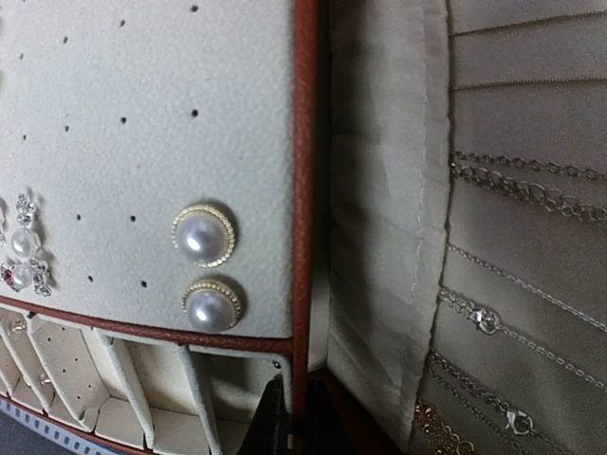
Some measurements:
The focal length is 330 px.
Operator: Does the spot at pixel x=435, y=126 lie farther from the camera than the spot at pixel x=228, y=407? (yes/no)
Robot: no
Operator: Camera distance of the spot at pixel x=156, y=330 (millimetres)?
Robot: about 63 mm
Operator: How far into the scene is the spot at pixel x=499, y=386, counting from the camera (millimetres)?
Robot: about 56 mm
